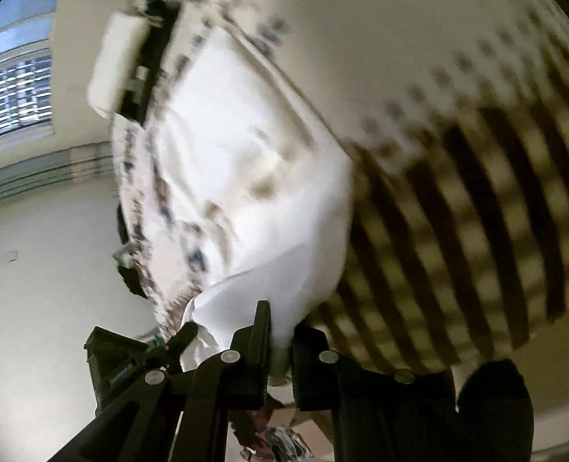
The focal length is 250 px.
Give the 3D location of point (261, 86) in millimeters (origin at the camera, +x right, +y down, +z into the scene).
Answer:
(-21, -140, 207)

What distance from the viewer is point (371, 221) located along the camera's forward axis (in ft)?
0.598

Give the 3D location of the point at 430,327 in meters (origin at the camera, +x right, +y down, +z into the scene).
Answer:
(0.120, 0.077, 0.163)

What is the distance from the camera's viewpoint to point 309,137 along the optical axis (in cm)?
18.9

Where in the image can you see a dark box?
[117,365]

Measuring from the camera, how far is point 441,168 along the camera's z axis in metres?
0.133

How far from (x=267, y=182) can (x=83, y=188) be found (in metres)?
2.668

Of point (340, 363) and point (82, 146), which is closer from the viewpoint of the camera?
point (340, 363)

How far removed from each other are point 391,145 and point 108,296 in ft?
7.507

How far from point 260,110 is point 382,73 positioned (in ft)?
0.387

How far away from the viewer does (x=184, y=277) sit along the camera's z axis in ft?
1.542

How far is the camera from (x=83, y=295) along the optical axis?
4.954 feet

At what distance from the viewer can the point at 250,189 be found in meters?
0.244

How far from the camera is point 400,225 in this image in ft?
0.546

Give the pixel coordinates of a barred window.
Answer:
(9, 98)

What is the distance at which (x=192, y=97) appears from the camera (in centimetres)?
28.1

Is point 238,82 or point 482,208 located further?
point 238,82

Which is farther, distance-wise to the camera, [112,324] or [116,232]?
[116,232]
